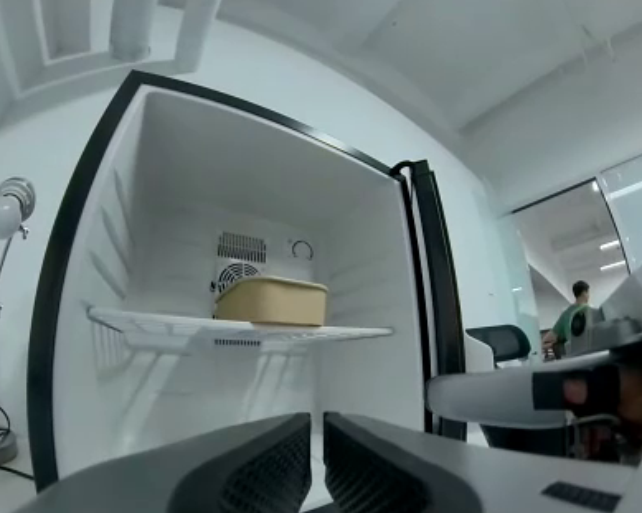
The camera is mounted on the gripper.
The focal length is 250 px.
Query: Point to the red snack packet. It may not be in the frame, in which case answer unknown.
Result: unknown
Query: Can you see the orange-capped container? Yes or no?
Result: No
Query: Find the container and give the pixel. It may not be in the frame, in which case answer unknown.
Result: 269,302
